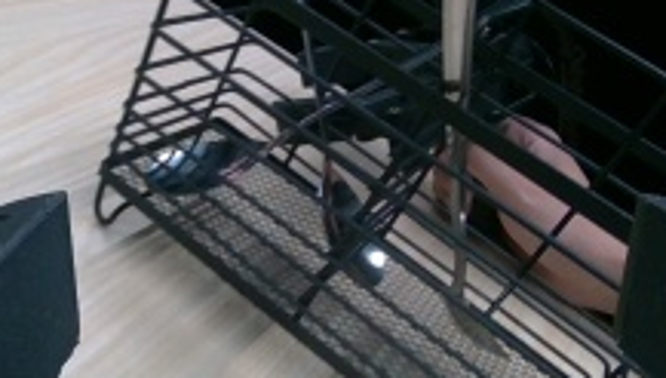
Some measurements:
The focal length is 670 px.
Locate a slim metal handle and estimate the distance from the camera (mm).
(458, 44), 173 millimetres
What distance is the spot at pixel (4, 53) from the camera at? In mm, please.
346 millimetres
